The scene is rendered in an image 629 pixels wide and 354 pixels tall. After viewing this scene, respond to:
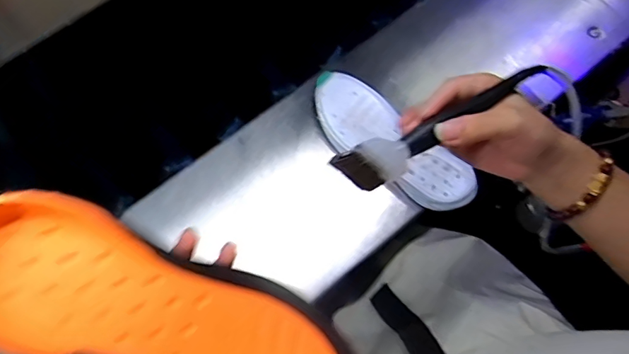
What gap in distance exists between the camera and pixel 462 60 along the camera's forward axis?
0.702 meters

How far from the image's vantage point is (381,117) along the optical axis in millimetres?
635

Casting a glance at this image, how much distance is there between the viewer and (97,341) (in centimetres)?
31.2

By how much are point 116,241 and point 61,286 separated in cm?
4.2

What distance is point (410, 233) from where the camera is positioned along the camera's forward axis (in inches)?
26.76

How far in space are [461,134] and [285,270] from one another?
34.4 centimetres

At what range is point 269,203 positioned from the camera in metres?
0.633

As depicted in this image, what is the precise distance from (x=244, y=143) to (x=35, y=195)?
35.8 cm

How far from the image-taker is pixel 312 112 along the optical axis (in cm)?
64.3

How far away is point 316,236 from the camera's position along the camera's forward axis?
24.51 inches

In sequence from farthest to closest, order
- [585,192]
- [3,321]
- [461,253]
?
[461,253] → [585,192] → [3,321]

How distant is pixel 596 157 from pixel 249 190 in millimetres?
405

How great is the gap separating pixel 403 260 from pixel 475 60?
307 mm

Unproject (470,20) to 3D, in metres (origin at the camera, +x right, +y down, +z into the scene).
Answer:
(0.225, -0.226, 0.700)

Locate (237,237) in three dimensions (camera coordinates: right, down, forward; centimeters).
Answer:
(-9.8, 7.7, 61.7)

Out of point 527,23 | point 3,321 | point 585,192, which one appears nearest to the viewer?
point 3,321

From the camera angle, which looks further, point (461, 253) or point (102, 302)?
point (461, 253)

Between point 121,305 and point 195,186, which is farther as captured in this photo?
point 195,186

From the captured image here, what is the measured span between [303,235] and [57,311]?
0.350 metres

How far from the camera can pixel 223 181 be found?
2.071 ft

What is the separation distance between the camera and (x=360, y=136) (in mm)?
629

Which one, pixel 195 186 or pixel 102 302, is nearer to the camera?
pixel 102 302

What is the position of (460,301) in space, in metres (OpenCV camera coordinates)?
(0.143, 0.122, 0.476)
